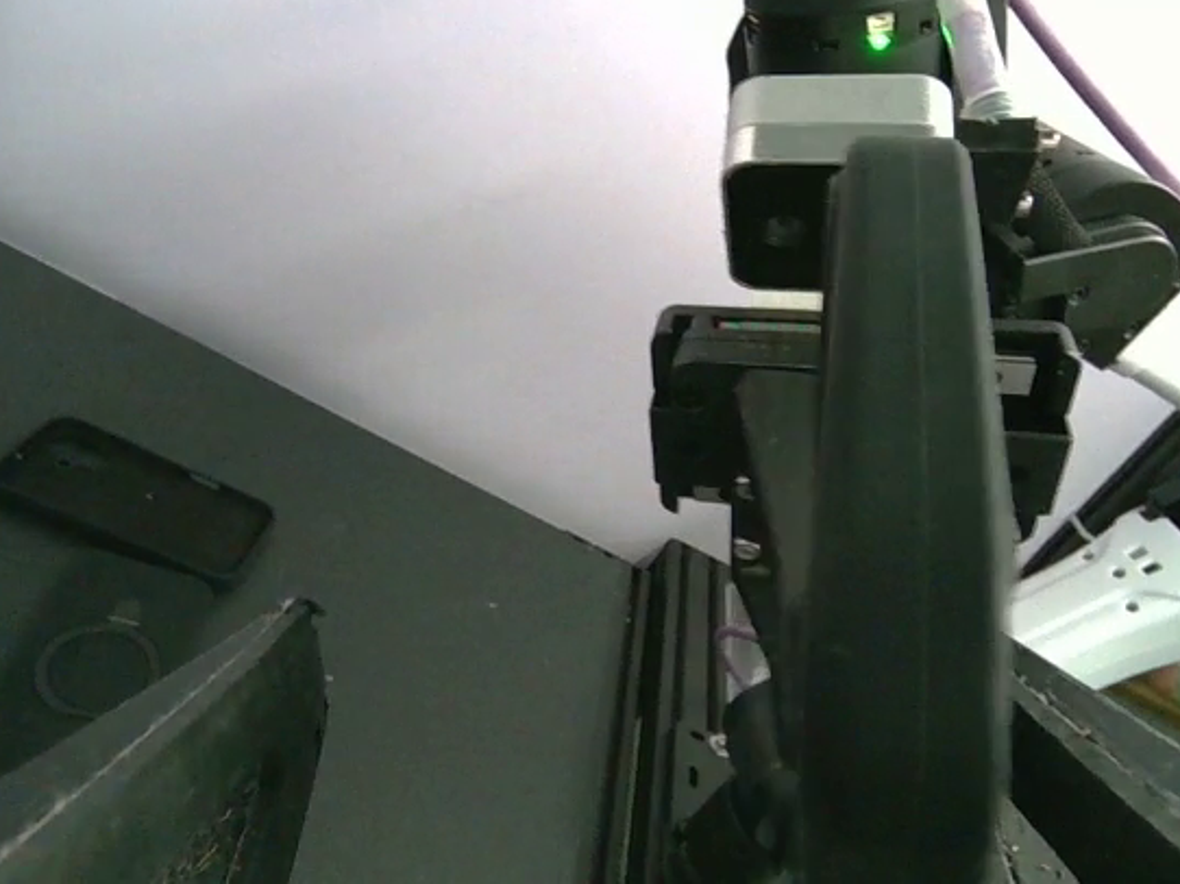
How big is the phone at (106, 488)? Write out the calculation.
True size ≈ 15.1 cm
Endpoints: (17, 448), (254, 555)
Apparent size = √((254 - 17)² + (555 - 448)²) = 260 px
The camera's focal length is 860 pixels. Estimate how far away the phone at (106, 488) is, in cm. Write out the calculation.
Distance from the camera = focal length × true size / apparent size = 860 × 15.1 / 260 = 49.9 cm
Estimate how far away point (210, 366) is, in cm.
66.2
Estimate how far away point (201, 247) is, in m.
0.682
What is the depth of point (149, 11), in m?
0.612
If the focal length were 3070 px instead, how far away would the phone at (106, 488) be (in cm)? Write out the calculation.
Distance from the camera = focal length × true size / apparent size = 3070 × 15.1 / 260 = 178.3 cm
